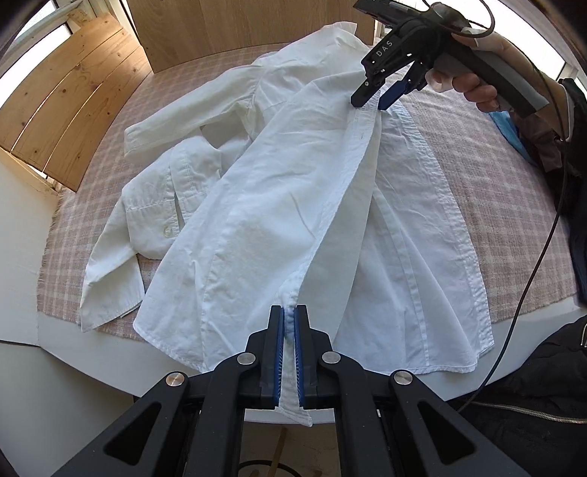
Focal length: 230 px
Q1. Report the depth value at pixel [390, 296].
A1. Somewhere near 7.9 in.

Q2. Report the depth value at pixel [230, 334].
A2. Somewhere near 6.0 in.

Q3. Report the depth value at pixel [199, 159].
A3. Somewhere near 8.4 in.

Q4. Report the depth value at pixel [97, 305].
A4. Somewhere near 8.2 in.

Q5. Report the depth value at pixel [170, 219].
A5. Somewhere near 8.4 in.

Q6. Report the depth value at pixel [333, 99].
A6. Somewhere near 9.2 in.

